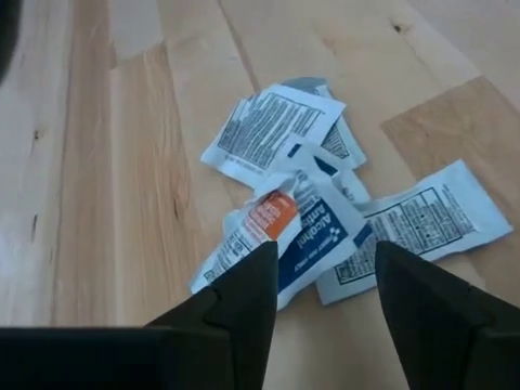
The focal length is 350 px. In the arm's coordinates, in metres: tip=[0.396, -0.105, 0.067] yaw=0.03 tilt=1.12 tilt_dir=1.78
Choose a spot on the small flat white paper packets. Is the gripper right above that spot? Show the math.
Small flat white paper packets: at (327, 211)
Where the gripper would land: (335, 269)
Offset right in the picture: about 0.002 m
Offset up in the picture: about 0.018 m
Picture right, in the arm's axes = (cos(yaw), sin(yaw)) = (cos(0.03), sin(0.03)) = (1.000, 0.030)
Picture up, in the arm's axes = (-sin(yaw), cos(yaw)) = (-0.030, 1.000)
Move = offset right * picture right + offset up * picture up = 0.002 * (1.000, 0.030) + 0.018 * (-0.030, 1.000) = (0.001, 0.018) m
Target = tip + move = (0.396, -0.105) + (0.001, 0.018) = (0.397, -0.087) m
Distance to move = sqrt(0.001^2 + 0.018^2) = 0.018 m
Lined up (within 0.02 m)? 0.018 < 0.02, so yes
